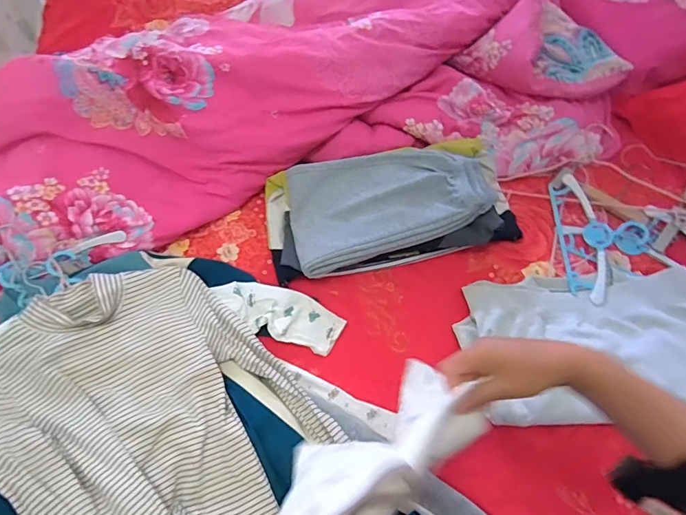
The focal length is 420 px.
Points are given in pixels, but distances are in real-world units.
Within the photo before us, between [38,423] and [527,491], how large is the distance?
756 millimetres

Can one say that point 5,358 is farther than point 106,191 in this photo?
No

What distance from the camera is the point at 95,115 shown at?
816mm

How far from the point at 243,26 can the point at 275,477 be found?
2.865ft

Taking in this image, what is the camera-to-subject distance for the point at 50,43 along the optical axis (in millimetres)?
1143

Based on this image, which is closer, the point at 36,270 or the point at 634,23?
the point at 36,270

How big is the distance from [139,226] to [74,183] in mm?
137

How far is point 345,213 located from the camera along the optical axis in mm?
808

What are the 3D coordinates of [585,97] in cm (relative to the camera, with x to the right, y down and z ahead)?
(53.6, -35.3, 93.8)

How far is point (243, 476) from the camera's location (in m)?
0.640

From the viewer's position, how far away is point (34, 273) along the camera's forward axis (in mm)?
761

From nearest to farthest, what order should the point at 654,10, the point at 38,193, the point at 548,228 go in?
the point at 38,193
the point at 548,228
the point at 654,10

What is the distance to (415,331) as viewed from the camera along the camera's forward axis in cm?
77.9

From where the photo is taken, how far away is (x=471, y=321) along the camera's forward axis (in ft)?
2.471

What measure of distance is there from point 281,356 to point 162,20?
1010mm

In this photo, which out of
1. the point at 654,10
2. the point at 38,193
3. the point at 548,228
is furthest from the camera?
the point at 654,10

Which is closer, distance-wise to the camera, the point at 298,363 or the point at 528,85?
the point at 298,363

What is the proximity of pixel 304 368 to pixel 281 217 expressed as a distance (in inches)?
11.74

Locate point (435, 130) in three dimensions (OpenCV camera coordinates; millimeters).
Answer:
(194, -268, 894)

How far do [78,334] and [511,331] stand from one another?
28.79 inches

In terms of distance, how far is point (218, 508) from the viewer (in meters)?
0.624

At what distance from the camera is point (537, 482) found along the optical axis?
0.672m

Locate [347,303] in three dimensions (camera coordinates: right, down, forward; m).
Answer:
(0.009, 0.086, 0.793)
